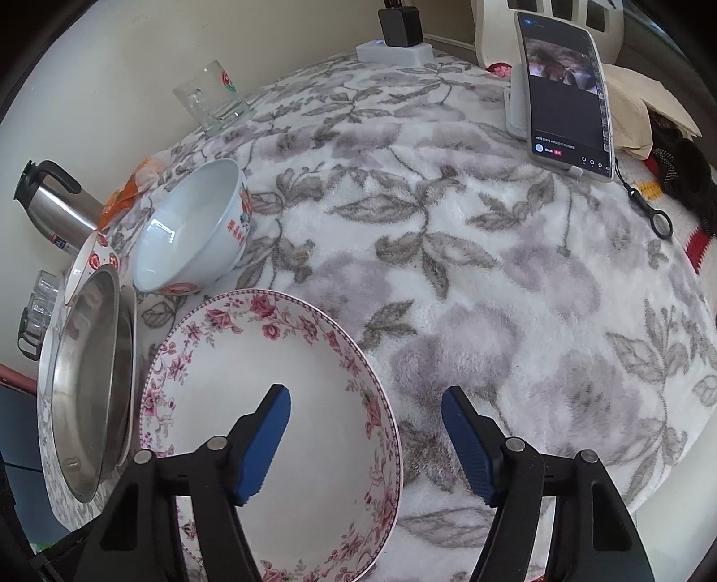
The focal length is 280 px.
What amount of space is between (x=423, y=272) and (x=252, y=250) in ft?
0.42

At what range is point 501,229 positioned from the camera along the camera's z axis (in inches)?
5.79

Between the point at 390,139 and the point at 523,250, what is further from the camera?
the point at 390,139

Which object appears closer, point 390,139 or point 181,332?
point 181,332

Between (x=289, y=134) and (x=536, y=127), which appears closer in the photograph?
(x=536, y=127)

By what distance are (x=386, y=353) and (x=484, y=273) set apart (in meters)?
0.07

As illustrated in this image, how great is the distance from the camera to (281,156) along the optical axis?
229 millimetres

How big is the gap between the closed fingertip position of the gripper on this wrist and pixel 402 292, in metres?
0.06

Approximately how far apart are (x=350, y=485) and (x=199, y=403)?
0.12 m

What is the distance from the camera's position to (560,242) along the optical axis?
135 mm

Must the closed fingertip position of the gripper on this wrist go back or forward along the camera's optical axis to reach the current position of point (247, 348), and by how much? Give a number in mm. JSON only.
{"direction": "forward", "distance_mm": 31}

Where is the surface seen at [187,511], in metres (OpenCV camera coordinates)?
(-0.120, 0.134, 0.123)

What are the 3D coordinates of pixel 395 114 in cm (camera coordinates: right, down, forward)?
(3.1, -19.4, 21.2)

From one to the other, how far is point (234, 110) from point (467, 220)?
39.1cm

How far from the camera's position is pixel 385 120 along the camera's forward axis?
0.692 feet

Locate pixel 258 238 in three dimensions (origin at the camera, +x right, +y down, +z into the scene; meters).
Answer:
(-0.080, -0.060, 0.195)

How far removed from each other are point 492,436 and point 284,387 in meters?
0.08

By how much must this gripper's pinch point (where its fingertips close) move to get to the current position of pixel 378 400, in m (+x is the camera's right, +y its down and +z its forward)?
(0.005, -0.002, -0.020)

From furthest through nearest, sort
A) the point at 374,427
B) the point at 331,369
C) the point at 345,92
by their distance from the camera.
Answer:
1. the point at 345,92
2. the point at 331,369
3. the point at 374,427

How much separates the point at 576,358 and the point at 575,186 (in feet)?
0.41

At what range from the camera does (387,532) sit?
8.5 centimetres

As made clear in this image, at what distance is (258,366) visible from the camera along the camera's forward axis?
157mm

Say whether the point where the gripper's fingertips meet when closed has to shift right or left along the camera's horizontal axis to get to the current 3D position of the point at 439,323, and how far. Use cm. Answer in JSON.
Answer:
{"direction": "right", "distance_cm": 3.9}

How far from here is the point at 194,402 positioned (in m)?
0.16

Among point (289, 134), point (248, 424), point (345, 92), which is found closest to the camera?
point (248, 424)

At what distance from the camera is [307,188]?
0.648 ft

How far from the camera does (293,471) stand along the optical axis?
12.8 centimetres
